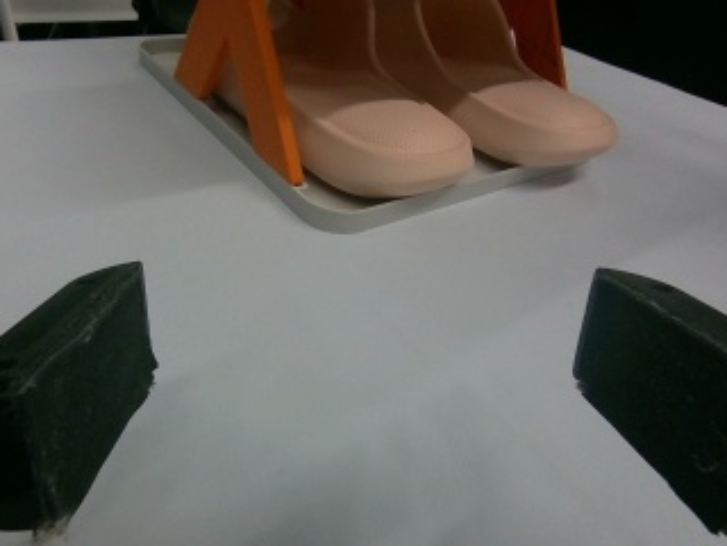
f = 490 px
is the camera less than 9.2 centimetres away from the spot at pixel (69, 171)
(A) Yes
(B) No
(B) No
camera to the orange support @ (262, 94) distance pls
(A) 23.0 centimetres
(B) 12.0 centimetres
(A) 23.0 centimetres
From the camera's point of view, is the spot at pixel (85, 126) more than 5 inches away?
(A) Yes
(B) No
(A) Yes
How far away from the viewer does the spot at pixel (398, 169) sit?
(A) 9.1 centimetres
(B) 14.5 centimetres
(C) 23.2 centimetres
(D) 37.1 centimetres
(C) 23.2 centimetres
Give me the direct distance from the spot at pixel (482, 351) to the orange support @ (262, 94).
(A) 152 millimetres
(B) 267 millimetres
(A) 152 millimetres
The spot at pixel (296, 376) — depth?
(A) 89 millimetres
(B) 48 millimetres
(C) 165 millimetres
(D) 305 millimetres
(C) 165 millimetres
